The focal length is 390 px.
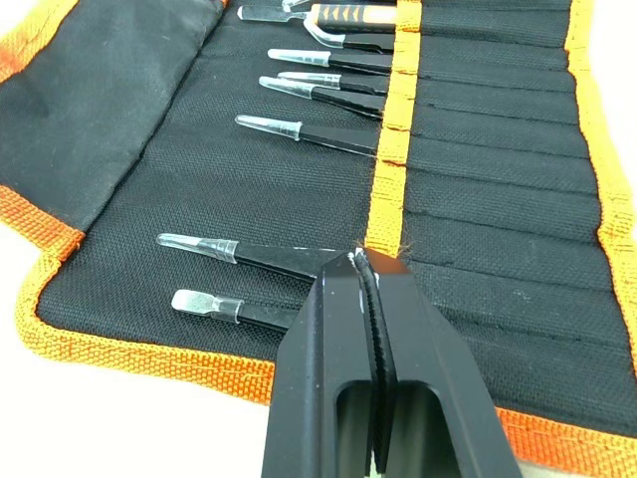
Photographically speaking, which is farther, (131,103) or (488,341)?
(131,103)

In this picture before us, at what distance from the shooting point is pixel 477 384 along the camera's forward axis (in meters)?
0.06

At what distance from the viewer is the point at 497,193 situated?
0.381ft

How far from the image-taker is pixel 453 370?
0.197 feet

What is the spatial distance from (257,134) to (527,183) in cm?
8.9

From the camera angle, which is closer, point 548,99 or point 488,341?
point 488,341

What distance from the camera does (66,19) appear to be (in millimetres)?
166

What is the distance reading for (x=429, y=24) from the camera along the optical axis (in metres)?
0.16

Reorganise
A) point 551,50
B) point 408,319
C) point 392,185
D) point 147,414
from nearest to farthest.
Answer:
point 408,319
point 147,414
point 392,185
point 551,50

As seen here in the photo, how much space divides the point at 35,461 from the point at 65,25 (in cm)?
16.6

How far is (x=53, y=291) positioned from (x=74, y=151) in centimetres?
5.4

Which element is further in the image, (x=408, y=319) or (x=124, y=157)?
(x=124, y=157)

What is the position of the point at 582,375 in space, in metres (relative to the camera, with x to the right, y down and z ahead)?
(0.061, 0.032, 0.090)

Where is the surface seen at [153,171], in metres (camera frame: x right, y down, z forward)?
(-0.056, -0.022, 0.132)

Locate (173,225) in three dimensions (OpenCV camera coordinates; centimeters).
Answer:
(-4.3, -0.3, 11.7)

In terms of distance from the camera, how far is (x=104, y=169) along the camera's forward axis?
0.13m

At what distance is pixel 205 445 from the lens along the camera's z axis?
0.286 feet

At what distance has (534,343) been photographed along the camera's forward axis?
0.310 feet

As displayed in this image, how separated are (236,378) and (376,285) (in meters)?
0.04

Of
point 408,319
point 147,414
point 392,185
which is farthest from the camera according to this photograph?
point 392,185

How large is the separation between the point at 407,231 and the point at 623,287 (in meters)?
0.06

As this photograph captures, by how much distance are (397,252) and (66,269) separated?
0.310ft

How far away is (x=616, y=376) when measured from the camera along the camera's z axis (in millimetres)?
89
